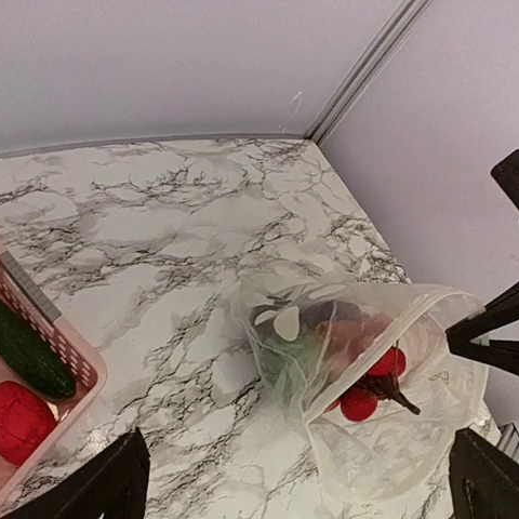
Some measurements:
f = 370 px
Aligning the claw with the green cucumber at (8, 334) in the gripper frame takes 25.7 cm left and 7.3 cm down.
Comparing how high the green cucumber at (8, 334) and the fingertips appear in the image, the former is higher.
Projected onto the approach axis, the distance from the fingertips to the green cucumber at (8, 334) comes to 14.2 cm.
